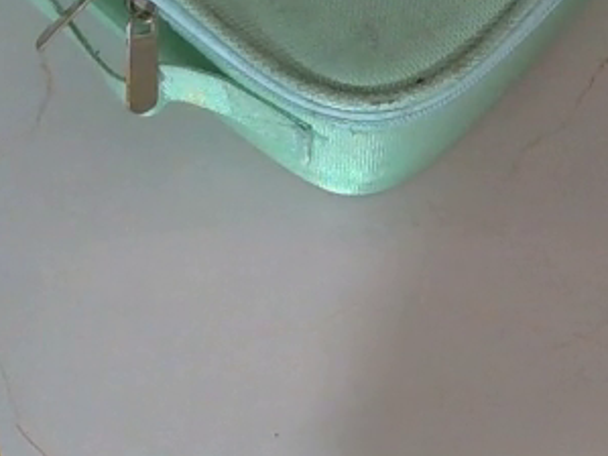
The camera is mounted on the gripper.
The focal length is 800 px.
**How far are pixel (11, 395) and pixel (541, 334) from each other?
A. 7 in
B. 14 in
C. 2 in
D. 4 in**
A. 7 in

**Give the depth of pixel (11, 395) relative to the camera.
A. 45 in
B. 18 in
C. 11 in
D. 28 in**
C. 11 in

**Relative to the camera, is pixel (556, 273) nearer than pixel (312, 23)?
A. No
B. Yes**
A. No

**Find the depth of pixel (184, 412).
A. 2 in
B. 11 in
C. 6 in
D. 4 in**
B. 11 in

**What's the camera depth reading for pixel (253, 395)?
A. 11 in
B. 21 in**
A. 11 in

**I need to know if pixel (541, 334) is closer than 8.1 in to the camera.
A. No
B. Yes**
A. No

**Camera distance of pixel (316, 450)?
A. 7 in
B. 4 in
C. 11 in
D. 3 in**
C. 11 in

